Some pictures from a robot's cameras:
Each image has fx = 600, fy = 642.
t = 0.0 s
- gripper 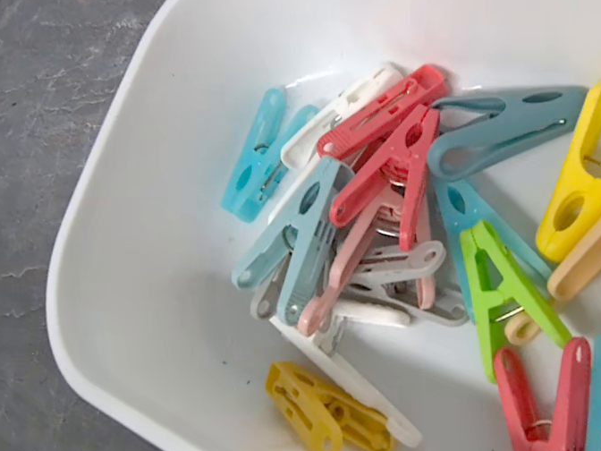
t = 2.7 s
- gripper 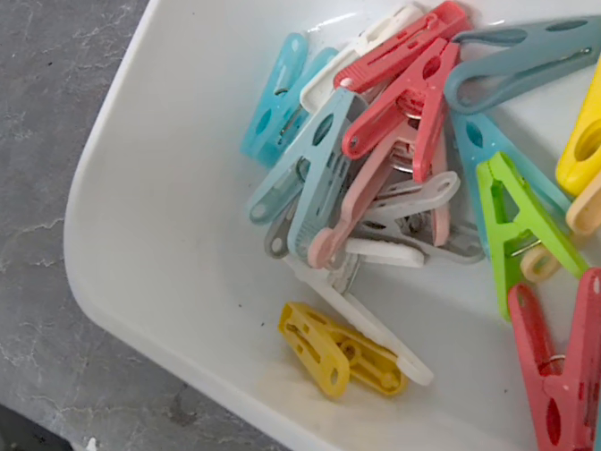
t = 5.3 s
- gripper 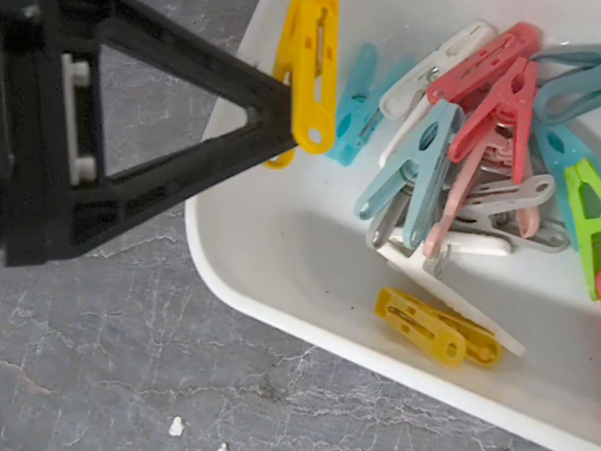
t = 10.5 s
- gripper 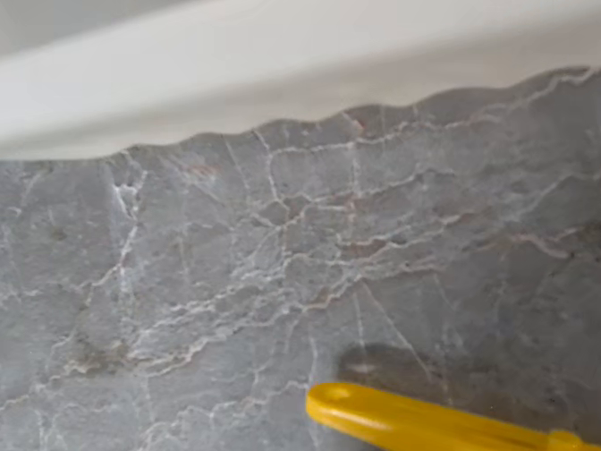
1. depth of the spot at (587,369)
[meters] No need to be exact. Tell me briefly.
About 0.09 metres.
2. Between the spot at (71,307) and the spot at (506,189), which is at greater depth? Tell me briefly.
Probably the spot at (71,307).
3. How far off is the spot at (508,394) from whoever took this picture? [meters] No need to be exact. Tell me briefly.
0.09 metres from the camera.
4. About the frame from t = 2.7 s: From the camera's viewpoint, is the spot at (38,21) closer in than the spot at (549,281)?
No
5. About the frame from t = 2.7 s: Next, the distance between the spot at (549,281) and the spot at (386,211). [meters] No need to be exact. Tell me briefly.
~0.06 metres
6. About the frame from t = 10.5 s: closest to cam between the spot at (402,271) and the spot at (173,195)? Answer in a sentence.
The closer one is the spot at (402,271).
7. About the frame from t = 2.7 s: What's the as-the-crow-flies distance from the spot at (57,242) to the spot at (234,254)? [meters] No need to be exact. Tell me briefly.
Approximately 0.14 metres.
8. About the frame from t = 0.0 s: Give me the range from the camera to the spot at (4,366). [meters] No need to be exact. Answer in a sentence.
I'd estimate 0.35 metres.
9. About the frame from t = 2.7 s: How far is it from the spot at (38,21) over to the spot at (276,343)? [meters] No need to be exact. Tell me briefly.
About 0.33 metres, straight-line.
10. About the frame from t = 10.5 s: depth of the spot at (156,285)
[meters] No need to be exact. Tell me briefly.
Approximately 0.13 metres.
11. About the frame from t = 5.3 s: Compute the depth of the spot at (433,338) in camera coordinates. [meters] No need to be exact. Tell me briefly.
About 0.23 metres.
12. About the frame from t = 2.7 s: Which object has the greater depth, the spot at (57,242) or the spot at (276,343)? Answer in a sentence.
The spot at (57,242), it's more distant.
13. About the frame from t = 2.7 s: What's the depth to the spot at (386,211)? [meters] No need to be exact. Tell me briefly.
0.21 metres.
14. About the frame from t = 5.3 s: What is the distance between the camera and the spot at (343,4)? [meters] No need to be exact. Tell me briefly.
0.27 metres.
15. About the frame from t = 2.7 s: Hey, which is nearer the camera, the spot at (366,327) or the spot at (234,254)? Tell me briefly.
The spot at (366,327).
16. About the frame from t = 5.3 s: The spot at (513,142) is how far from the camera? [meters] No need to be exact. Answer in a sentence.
The depth is 0.23 metres.
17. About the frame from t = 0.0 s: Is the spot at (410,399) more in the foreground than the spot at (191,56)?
Yes
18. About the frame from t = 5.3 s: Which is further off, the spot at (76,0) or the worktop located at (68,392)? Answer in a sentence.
It would be the worktop located at (68,392).
